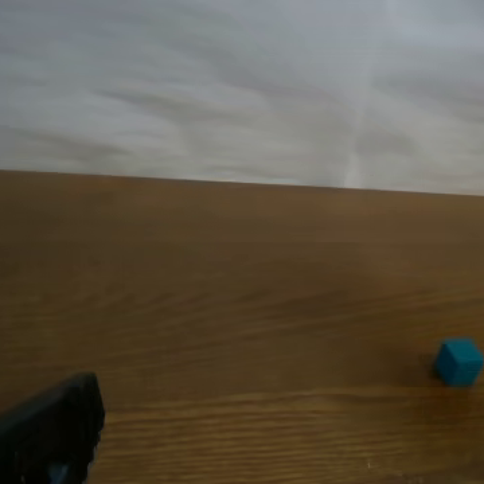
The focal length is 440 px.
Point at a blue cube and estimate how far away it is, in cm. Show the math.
Pixel: (460, 356)
Endpoints: (436, 362), (483, 362)
Span in the image = 483 − 436 = 47 px
Real span ≈ 3.7 cm
Distance from the camera = focal length × real span / span in the image = 440 × 3.7 / 47 = 34.6 cm
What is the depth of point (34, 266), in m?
0.404
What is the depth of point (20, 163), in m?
0.556
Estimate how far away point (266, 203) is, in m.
0.598
